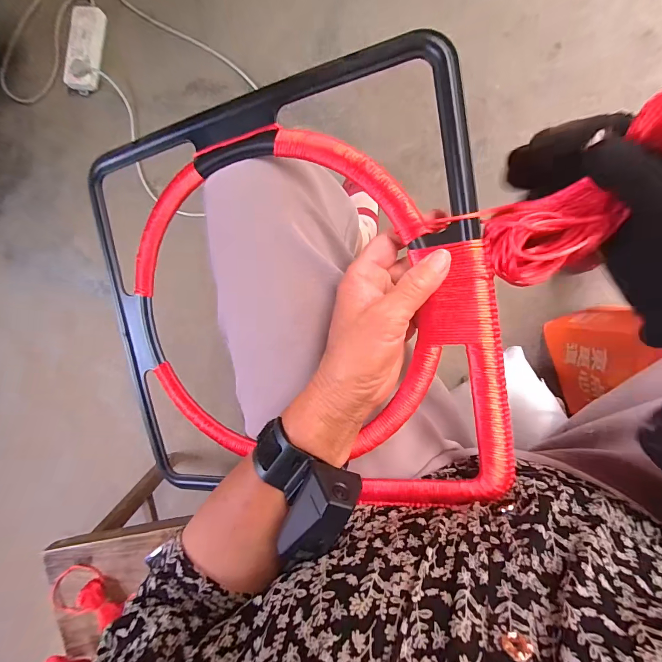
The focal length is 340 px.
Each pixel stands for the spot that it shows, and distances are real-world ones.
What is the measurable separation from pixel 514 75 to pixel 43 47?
1173 millimetres

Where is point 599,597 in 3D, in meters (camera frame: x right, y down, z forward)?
(0.133, 0.132, 0.169)

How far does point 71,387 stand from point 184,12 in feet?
3.965

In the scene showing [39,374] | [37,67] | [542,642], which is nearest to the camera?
[542,642]

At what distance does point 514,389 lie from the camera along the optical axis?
40.4cm

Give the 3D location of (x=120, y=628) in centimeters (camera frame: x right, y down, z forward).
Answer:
(-14.4, 20.4, 23.5)

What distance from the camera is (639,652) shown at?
0.467 feet

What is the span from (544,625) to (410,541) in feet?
0.254

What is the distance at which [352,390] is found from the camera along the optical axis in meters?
0.222

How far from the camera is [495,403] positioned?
0.243 meters

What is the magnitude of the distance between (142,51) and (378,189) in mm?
970

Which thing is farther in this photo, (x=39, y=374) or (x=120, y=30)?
(x=39, y=374)

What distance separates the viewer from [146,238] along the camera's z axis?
0.310 m

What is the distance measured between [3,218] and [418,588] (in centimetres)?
134.9

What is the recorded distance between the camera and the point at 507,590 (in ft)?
0.586

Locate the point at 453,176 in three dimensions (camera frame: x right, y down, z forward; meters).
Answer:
(0.080, -0.101, 0.224)

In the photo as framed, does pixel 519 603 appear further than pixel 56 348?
No

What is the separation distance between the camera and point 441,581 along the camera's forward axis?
193 millimetres

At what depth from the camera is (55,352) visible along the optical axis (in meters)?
1.061

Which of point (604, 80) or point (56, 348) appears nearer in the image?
point (604, 80)

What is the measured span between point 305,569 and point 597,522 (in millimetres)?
185

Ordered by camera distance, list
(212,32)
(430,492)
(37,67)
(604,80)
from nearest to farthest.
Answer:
(430,492) → (604,80) → (212,32) → (37,67)

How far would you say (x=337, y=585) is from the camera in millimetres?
193
